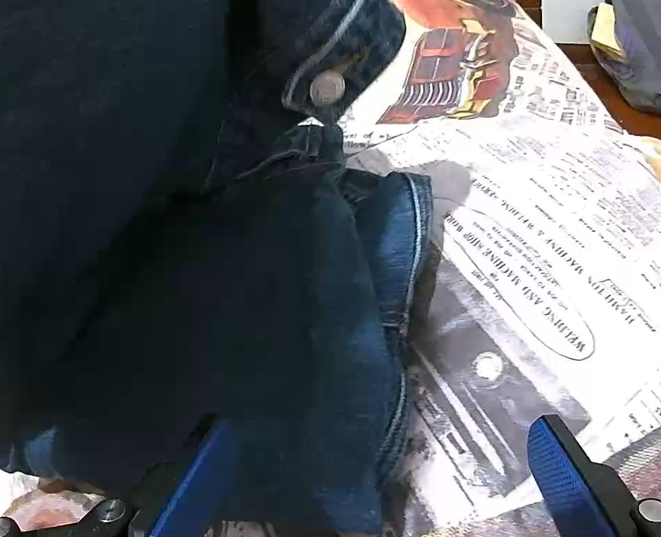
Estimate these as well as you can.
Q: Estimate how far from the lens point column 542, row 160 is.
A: 25.3 centimetres.
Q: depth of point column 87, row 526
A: 6.3 centimetres.
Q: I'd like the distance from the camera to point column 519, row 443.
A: 15.0 centimetres.
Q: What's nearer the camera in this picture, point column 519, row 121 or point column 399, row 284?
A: Point column 399, row 284.
